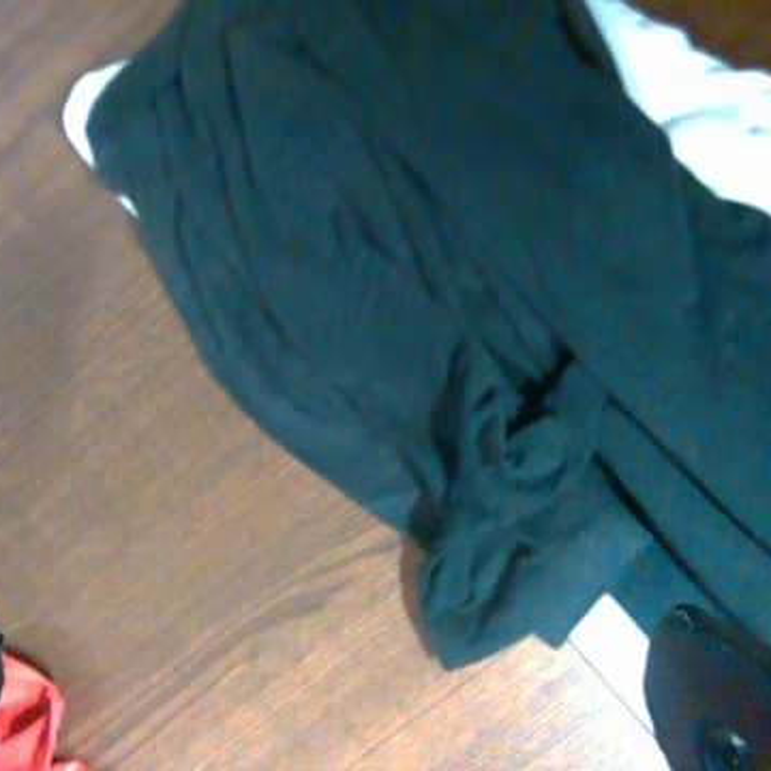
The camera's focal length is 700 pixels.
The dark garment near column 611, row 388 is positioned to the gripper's right.
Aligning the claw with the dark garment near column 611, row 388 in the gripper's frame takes 13.9 cm right and 7.1 cm down.
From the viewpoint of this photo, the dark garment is 33.7 cm away.
